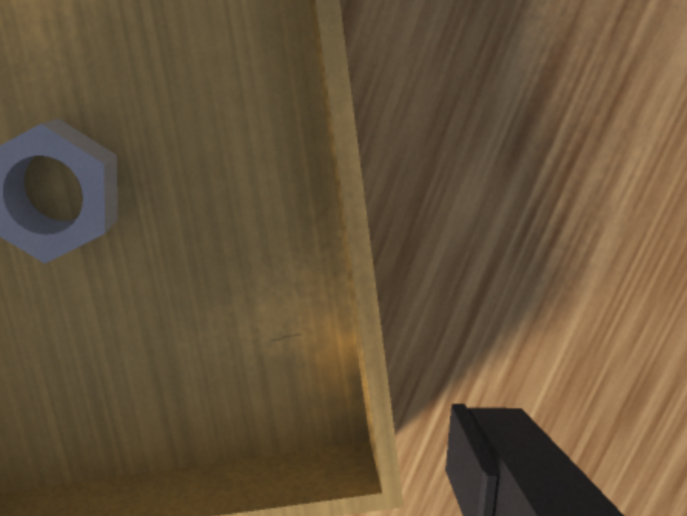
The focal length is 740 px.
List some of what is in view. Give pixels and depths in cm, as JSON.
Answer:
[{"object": "tray", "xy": [204, 127], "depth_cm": 12.2}, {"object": "nut", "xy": [20, 211], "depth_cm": 11.7}]

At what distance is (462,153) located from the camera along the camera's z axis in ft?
0.431

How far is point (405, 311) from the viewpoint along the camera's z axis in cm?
13.8

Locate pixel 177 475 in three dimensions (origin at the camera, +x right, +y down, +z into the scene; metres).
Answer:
(-0.031, 0.041, 0.136)

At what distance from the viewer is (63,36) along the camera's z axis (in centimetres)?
11.6

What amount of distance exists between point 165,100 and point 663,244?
3.60 inches

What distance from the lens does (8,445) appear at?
13.4cm

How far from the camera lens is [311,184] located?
0.414ft

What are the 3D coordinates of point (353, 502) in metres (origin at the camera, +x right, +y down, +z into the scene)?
(0.002, 0.041, 0.123)

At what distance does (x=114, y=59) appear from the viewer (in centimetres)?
11.8

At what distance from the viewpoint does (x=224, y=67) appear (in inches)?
4.71

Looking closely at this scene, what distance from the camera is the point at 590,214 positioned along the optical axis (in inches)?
5.36
